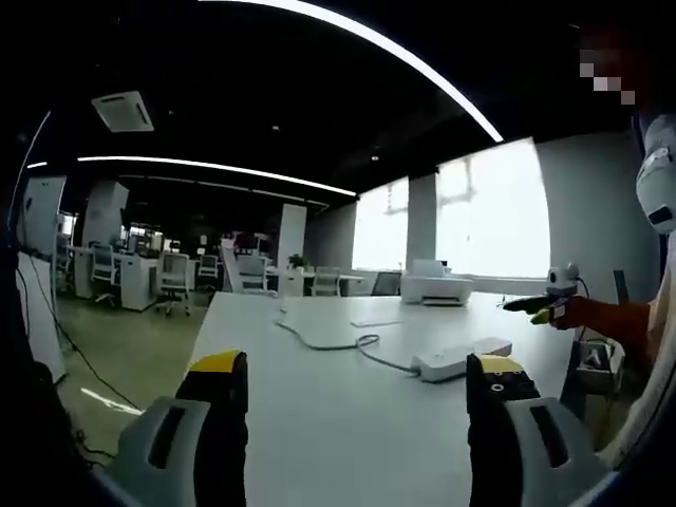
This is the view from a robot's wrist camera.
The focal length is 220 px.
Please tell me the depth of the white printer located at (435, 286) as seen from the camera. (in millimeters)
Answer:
Approximately 1207 mm
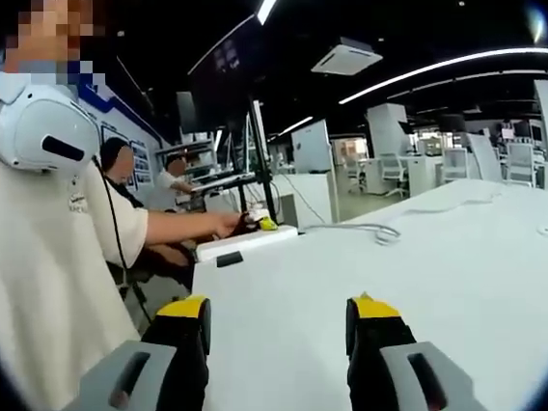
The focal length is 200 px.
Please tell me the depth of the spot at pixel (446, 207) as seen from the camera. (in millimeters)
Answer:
Approximately 401 mm
